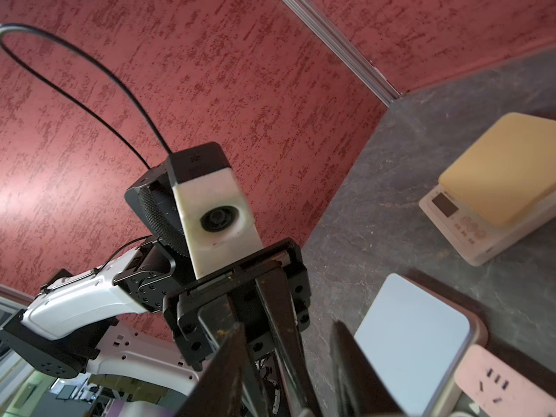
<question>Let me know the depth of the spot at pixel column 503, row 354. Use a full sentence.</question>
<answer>The camera sees the spot at pixel column 503, row 354 at a depth of 0.237 m.</answer>
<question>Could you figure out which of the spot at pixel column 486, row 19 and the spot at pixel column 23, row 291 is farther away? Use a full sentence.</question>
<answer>Checking the spot at pixel column 486, row 19 against the spot at pixel column 23, row 291, the farther from the camera turns out to be the spot at pixel column 23, row 291.</answer>
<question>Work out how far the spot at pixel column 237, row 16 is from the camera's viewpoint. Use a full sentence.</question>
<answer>In this image, the depth of the spot at pixel column 237, row 16 is roughly 0.603 m.</answer>
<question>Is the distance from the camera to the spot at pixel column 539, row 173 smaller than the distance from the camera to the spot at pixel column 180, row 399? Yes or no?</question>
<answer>Yes</answer>
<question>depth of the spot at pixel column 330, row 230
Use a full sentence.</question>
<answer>Seen from the camera, the spot at pixel column 330, row 230 lies at a depth of 0.635 m.</answer>
